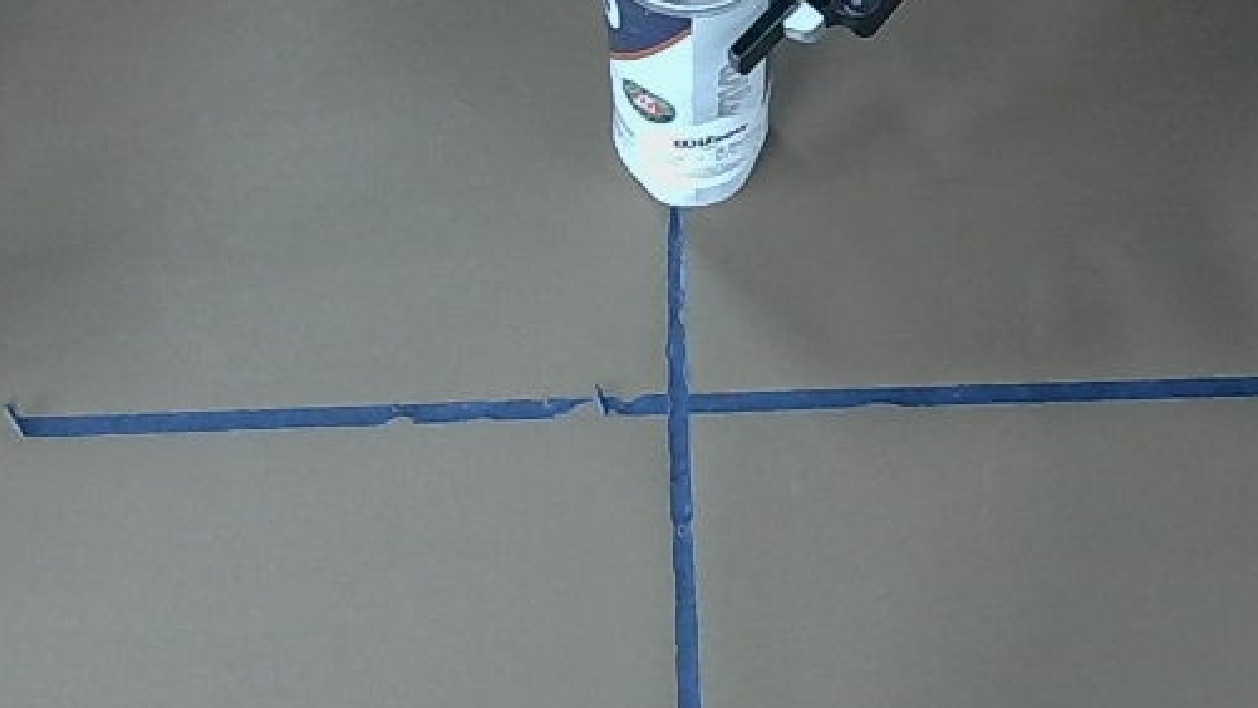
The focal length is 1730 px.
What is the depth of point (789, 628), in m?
0.793
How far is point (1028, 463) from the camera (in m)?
0.829
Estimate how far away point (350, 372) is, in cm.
83.8
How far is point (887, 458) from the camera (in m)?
0.826
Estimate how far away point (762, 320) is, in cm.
85.1
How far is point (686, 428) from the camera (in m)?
0.829
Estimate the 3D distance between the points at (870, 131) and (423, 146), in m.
0.229
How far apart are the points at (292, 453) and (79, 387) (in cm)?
10.8
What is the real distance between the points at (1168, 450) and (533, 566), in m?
0.307
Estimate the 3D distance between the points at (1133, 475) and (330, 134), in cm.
43.6
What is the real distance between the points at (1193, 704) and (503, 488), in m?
0.333
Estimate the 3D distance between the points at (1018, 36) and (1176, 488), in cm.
25.3
